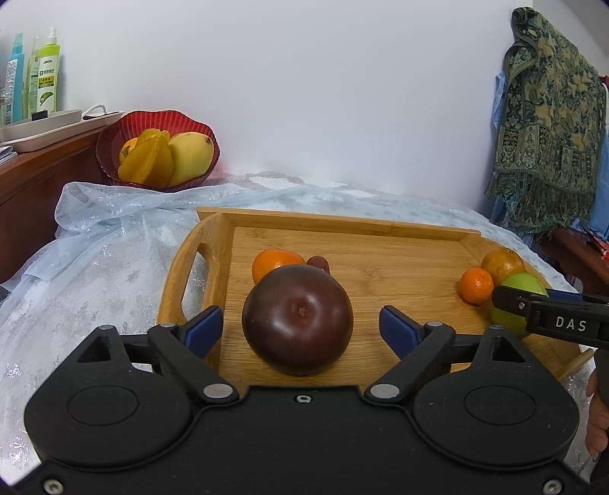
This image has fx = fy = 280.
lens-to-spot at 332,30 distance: 48 cm
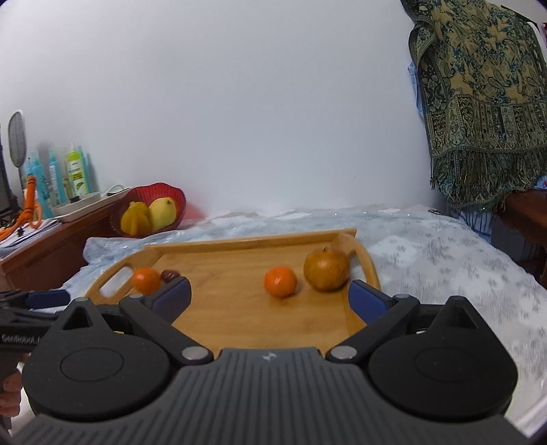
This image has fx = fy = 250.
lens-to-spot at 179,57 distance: 62 cm
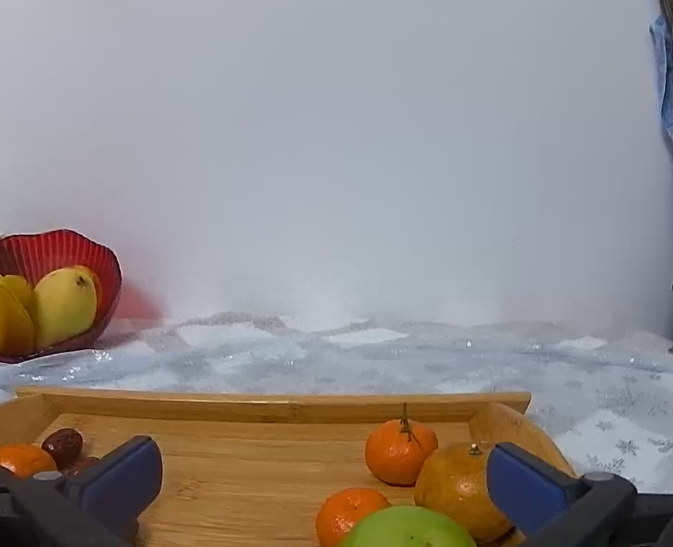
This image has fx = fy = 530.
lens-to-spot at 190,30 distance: 61 cm
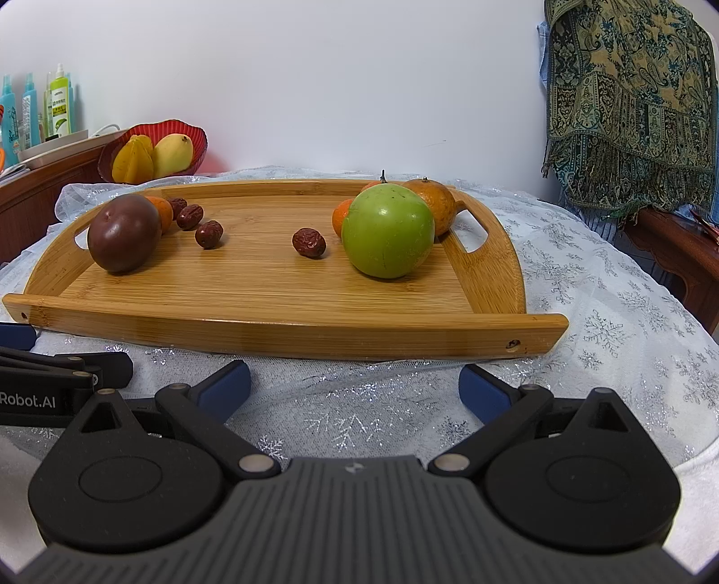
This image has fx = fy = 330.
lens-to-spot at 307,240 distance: 23 cm
